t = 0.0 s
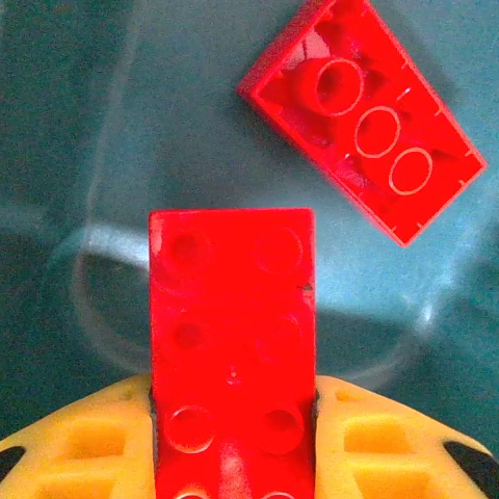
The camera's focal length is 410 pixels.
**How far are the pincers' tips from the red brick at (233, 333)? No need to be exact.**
23mm.

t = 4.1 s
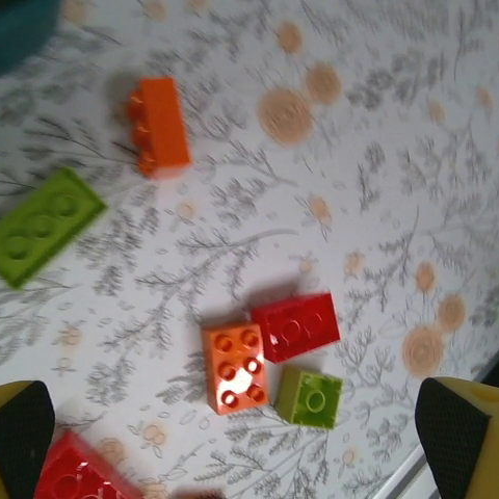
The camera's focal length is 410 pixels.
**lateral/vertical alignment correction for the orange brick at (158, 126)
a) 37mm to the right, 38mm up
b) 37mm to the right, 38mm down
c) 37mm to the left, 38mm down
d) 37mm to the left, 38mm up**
d

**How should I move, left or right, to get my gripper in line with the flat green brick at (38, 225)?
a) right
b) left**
b

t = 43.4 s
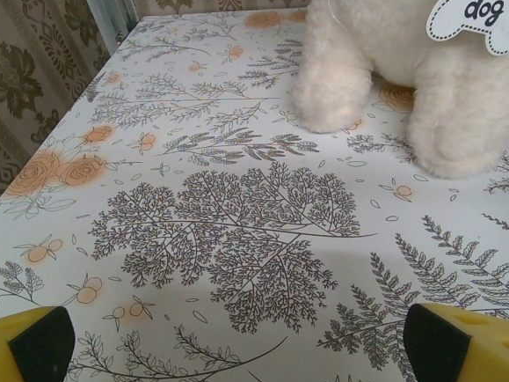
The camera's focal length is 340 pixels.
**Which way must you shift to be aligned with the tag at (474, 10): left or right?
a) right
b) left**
a

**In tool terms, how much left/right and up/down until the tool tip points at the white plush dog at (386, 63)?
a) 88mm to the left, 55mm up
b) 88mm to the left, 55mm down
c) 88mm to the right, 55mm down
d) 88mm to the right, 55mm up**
d

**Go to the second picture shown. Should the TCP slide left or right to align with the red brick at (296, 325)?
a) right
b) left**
a

